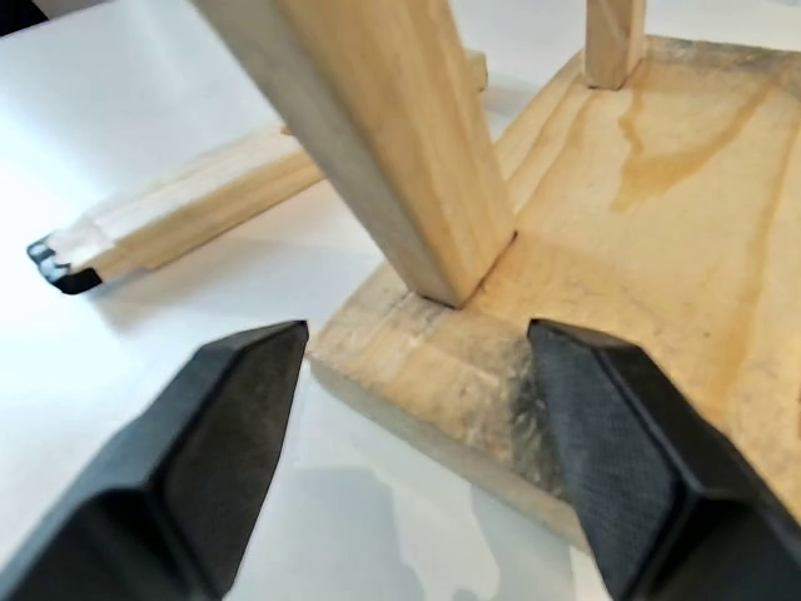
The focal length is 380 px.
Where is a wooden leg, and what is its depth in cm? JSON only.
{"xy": [441, 224], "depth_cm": 9.4}
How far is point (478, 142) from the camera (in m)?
0.10
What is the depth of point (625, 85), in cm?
17.1
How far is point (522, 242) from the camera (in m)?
0.12
